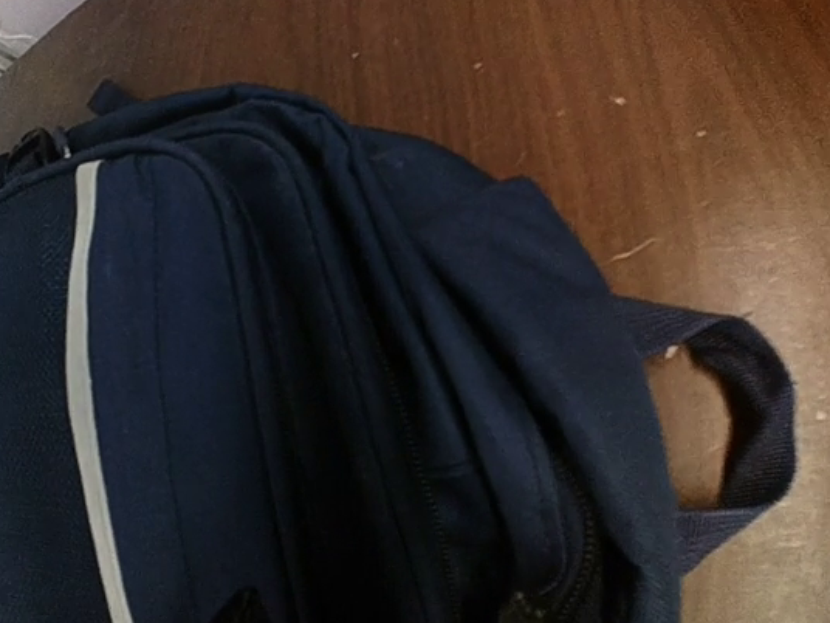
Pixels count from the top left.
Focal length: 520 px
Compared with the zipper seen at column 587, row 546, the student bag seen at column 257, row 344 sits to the left in the photo.
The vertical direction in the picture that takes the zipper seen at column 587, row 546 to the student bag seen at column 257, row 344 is up.
